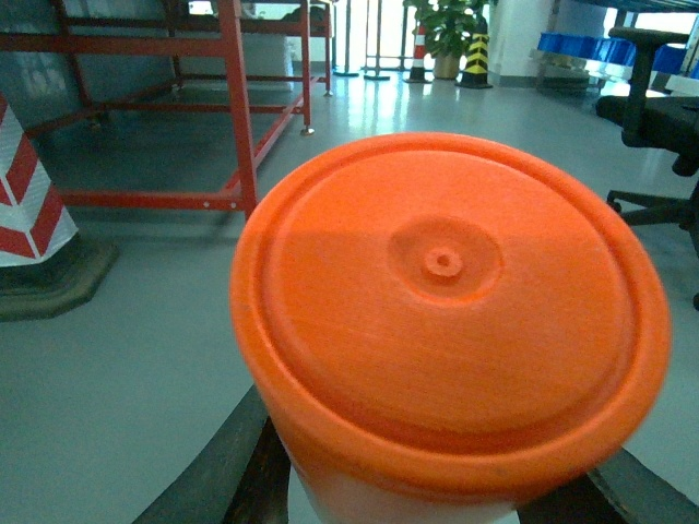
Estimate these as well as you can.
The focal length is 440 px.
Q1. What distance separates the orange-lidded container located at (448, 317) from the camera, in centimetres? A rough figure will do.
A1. 6 cm

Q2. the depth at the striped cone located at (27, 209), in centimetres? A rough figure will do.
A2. 102 cm

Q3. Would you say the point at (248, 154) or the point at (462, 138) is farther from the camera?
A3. the point at (248, 154)

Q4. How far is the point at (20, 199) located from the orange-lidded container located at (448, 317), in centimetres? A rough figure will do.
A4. 124 cm

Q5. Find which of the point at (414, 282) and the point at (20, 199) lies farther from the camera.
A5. the point at (20, 199)

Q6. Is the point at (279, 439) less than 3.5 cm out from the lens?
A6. no

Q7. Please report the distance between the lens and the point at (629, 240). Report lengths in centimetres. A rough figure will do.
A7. 6 cm

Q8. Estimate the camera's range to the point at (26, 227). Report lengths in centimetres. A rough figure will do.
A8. 101 cm

